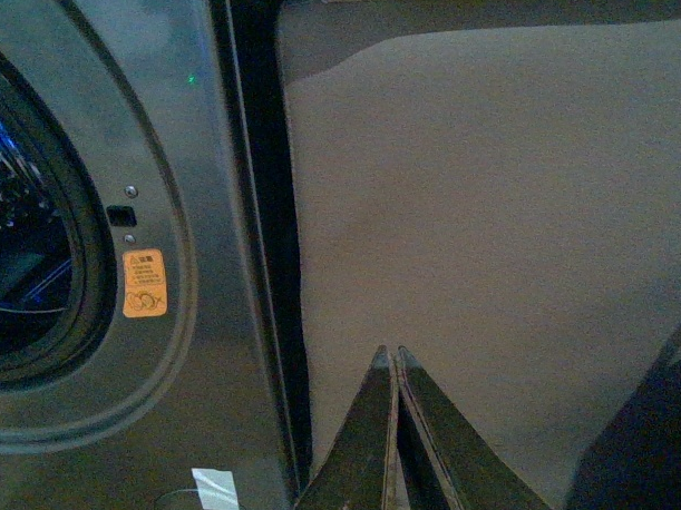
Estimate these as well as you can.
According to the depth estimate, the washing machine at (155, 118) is 26.8 cm from the camera.
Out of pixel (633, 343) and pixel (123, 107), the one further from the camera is pixel (633, 343).
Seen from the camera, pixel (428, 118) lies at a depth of 26.4 cm.
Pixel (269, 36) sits 27.5 cm from the camera.
